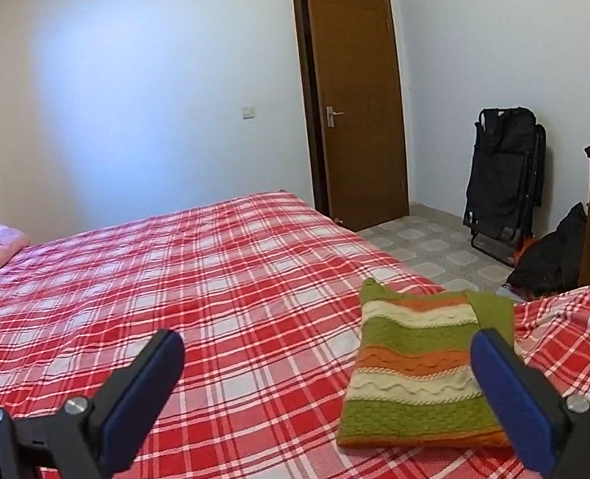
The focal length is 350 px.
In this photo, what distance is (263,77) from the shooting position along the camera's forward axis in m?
2.335

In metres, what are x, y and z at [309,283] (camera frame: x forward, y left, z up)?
(0.690, -0.029, -0.088)

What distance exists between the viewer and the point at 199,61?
215.6 cm

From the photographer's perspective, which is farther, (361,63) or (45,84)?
(361,63)

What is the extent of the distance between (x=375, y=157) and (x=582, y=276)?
1.950 m

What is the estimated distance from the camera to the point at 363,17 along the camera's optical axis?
2.327 metres

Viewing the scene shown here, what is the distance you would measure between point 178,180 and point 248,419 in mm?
2200

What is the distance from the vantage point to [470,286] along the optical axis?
1.675m

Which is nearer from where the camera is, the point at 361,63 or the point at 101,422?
the point at 101,422

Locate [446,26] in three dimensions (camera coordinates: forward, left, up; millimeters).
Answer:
(1972, -1069, 1550)

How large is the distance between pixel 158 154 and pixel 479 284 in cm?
220.8

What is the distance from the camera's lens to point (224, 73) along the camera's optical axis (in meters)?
2.239

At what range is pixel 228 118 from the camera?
2.344 meters

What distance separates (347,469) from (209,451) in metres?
0.154

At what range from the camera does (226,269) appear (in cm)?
81.5

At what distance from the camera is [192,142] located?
2301mm

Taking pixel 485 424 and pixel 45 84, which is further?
pixel 45 84
